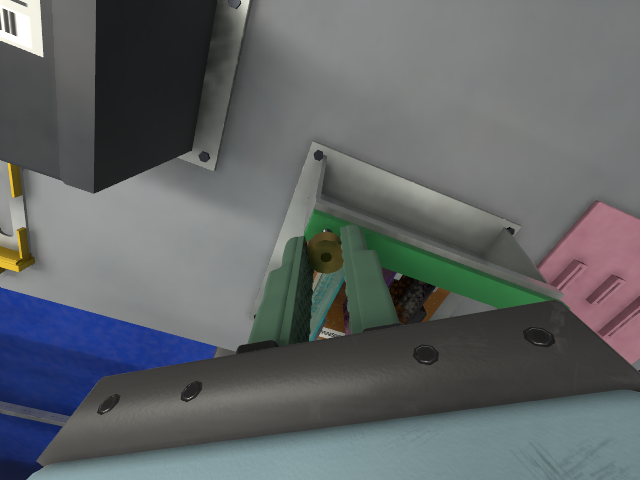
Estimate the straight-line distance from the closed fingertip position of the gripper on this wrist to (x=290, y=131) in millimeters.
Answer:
126

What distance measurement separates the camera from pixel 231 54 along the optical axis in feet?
0.669

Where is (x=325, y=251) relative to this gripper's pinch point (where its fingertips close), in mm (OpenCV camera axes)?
(-1, 2, -13)

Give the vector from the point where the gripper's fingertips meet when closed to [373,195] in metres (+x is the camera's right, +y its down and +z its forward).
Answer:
(0.044, -0.044, 0.100)

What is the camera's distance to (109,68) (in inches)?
4.68

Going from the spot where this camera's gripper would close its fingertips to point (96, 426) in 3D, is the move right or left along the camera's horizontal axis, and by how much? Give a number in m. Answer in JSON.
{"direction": "left", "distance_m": 0.051}

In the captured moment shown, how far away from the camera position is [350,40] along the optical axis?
203 millimetres

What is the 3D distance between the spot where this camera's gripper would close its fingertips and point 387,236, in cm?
4.3

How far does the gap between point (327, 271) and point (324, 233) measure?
0.020 m

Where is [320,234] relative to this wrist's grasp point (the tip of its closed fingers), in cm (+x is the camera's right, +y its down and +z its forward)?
(-0.3, -0.7, -0.9)

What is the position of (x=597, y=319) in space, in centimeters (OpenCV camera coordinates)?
(30.7, 8.8, 31.2)

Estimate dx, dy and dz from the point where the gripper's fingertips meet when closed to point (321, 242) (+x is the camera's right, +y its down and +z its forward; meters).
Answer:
(-0.003, -0.003, -0.015)

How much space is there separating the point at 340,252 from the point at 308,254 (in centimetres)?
1.6

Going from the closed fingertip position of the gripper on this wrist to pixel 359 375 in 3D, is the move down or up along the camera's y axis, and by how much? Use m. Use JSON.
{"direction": "down", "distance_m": 0.023}

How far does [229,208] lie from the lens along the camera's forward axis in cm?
26.5

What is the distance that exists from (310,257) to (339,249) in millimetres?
15

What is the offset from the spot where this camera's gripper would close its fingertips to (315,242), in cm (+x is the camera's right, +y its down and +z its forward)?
(-0.6, -0.3, -1.5)

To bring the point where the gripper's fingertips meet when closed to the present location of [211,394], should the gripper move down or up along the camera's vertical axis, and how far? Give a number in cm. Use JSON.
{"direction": "down", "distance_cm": 2.9}

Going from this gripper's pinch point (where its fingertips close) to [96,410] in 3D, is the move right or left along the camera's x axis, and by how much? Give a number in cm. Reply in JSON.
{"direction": "left", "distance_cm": 5.4}

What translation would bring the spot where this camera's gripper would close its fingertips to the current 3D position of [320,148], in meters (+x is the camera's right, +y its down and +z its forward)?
(-0.003, -0.080, 0.082)
